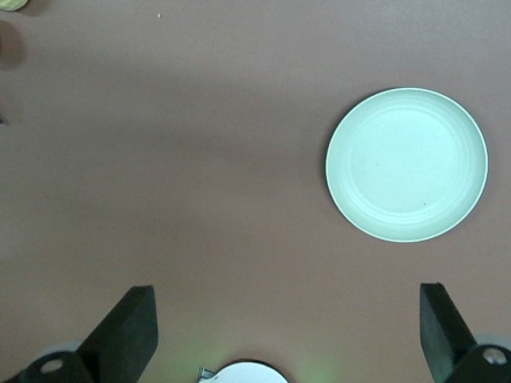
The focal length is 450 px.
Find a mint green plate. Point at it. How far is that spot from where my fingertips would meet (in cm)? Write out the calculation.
Where the fingertips would meet: pixel (288, 293), depth ≈ 16.4 cm
Mint green plate: pixel (406, 160), depth ≈ 63.6 cm
Forward = object depth - fingertip depth = 63.6 - 16.4 = 47.2 cm
Right of the fingertips ≈ 13.5 cm
Down from the fingertips ≈ -1.7 cm
Total distance = √(forward² + right² + down²) = √(47.2² + 13.5² + (-1.7)²) = 49.1 cm
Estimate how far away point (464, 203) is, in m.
0.628
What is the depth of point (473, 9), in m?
0.595
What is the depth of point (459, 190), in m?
0.631
